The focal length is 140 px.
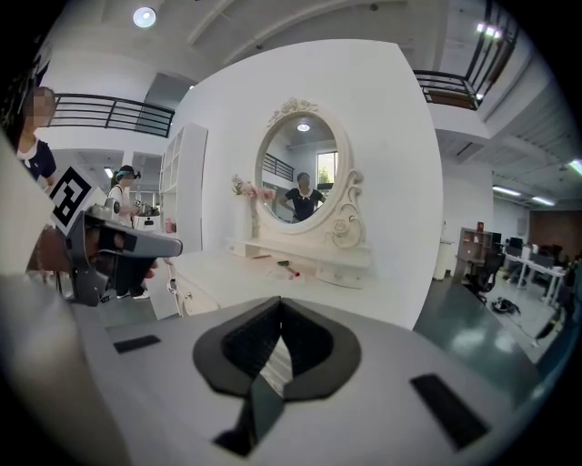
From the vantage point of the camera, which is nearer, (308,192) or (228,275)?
(228,275)

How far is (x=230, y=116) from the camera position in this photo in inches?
34.02

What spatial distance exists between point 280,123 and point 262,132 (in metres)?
0.118

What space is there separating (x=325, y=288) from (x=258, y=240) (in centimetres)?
41.3

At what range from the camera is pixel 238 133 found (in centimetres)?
81.3

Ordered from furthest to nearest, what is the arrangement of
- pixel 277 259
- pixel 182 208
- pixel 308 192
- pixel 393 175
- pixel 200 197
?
pixel 200 197, pixel 182 208, pixel 277 259, pixel 308 192, pixel 393 175

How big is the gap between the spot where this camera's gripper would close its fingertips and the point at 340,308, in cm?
30.0

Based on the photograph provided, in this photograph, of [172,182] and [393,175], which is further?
[172,182]

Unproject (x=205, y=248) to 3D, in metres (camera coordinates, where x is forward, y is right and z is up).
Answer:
(1.231, -0.782, -0.153)

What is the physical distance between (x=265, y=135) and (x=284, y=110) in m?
0.168

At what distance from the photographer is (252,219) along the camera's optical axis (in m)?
0.732

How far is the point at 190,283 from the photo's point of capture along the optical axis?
427mm

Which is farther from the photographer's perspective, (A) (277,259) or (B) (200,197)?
(B) (200,197)

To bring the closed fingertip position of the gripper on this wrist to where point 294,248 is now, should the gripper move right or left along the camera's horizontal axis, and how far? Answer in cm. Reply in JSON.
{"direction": "right", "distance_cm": 4.1}

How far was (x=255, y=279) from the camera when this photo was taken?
463 millimetres

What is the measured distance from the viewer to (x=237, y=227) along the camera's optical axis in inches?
27.35

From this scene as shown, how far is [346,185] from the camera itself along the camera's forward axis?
0.490 metres

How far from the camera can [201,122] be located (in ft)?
3.904

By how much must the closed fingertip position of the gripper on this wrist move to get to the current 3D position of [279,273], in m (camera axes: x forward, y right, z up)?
(0.409, -0.017, -0.106)

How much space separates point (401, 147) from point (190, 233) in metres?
1.580

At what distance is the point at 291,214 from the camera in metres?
0.673

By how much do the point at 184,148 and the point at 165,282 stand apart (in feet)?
3.982

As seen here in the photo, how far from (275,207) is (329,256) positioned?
39.8cm

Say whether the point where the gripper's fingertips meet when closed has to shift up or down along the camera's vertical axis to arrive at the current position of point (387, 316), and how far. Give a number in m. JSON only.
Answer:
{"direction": "down", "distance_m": 0.159}

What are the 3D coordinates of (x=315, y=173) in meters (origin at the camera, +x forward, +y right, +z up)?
(0.585, 0.132, 0.267)

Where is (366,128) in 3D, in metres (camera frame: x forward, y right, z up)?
(0.431, 0.329, 0.421)

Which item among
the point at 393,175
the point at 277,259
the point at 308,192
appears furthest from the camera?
the point at 277,259
